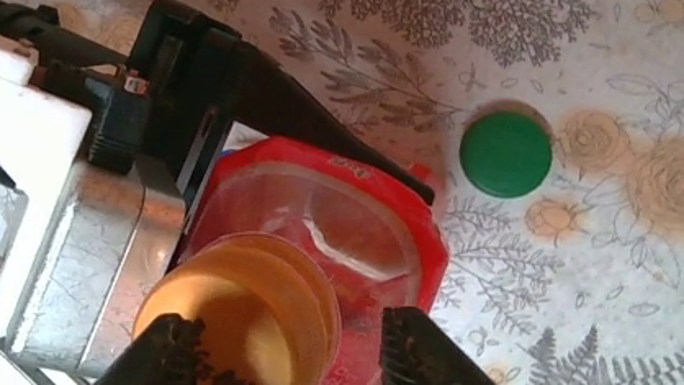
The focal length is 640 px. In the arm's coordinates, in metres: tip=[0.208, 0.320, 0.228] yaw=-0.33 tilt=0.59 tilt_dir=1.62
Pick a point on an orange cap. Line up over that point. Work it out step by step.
Orange cap: at (243, 339)
Going straight down, the gripper lands at: (290, 342)
Gap right in the image ≈ -0.007 m
Gap up in the image ≈ 0.001 m
Image right, in the arm's axes = (cos(yaw), sin(yaw)) = (cos(-0.33), sin(-0.33)) = (0.946, -0.324)
Image up, in the arm's axes = (-sin(yaw), cos(yaw)) = (0.324, 0.946)
Move = gap right × image right + gap up × image up = -0.007 × (0.946, -0.324) + 0.001 × (0.324, 0.946) = (-0.006, 0.003) m
Target = tip + move = (0.208, 0.320) + (-0.006, 0.003) = (0.202, 0.323) m
Distance to move = √((-0.006)² + 0.003²) = 0.007 m
Already lined up (within 0.02 m)? 0.007 < 0.02, so yes
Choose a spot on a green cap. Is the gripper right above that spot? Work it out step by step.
Green cap: at (506, 151)
Going straight down, the gripper lands at: (290, 342)
Gap right in the image ≈ 0.051 m
Gap up in the image ≈ 0.034 m
Image right, in the arm's axes = (cos(yaw), sin(yaw)) = (cos(-0.33), sin(-0.33)) = (0.946, -0.324)
Image up, in the arm's axes = (-sin(yaw), cos(yaw)) = (0.324, 0.946)
Move = gap right × image right + gap up × image up = 0.051 × (0.946, -0.324) + 0.034 × (0.324, 0.946) = (0.059, 0.016) m
Target = tip + move = (0.208, 0.320) + (0.059, 0.016) = (0.267, 0.336) m
Distance to move = √(0.059² + 0.016²) = 0.061 m
Lined up (within 0.02 m)? 0.061 ≥ 0.02, so no
